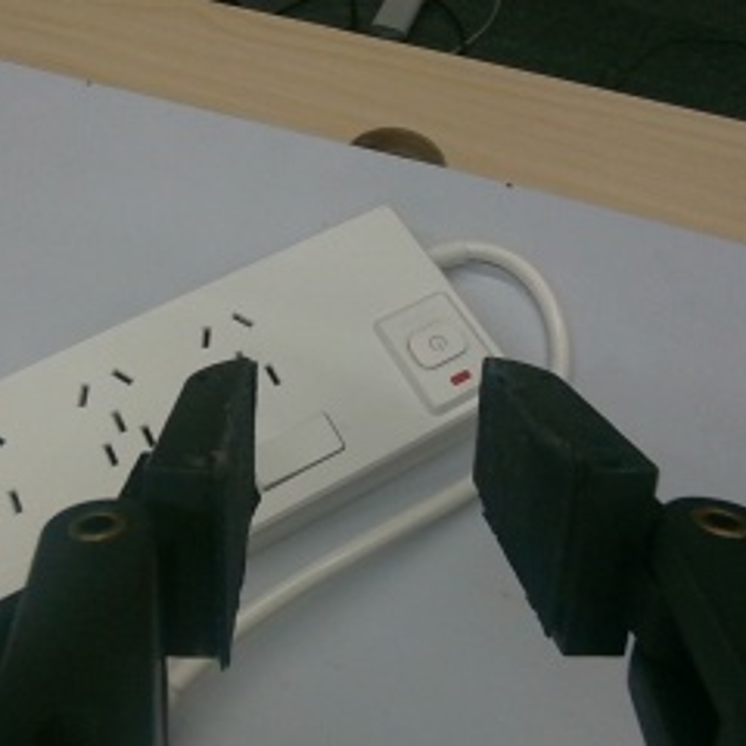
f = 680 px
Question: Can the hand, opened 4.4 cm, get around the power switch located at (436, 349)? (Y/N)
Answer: Y.

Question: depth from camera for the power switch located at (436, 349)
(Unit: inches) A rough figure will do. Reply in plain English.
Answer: The camera is separated from the power switch located at (436, 349) by 9 in.

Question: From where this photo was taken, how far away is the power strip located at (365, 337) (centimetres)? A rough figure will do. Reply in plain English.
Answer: The distance from the camera to the power strip located at (365, 337) is 22 cm.

